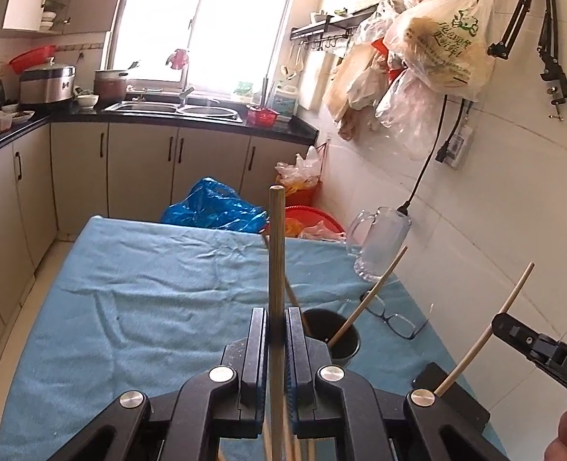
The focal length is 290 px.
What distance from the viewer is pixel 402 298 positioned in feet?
1.939

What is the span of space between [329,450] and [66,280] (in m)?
0.461

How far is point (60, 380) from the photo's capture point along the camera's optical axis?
0.788ft

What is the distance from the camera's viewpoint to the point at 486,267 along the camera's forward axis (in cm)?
54.2

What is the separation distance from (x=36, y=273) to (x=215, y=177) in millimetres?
1139

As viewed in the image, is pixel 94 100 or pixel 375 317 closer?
pixel 375 317

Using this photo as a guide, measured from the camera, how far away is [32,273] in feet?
3.497

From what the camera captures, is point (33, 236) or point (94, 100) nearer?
point (33, 236)

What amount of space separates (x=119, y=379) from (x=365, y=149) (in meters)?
1.046

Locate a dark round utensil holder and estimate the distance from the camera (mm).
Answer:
[334,335], 348 mm

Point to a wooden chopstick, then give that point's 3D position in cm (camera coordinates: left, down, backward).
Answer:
(277, 257), at (0.2, 1.0, -10.8)

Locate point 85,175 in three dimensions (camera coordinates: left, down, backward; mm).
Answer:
(1040, -302, -1268)

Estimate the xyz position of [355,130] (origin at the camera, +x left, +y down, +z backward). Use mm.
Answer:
(-287, -400, -1096)

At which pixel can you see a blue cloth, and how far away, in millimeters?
(146, 304), 398 millimeters

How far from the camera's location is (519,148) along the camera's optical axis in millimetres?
462

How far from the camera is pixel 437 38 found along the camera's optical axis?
46.2 centimetres

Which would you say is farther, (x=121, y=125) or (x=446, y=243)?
(x=121, y=125)

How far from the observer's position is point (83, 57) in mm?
1310

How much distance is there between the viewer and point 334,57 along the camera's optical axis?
1299 millimetres

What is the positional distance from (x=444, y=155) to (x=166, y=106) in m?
1.505
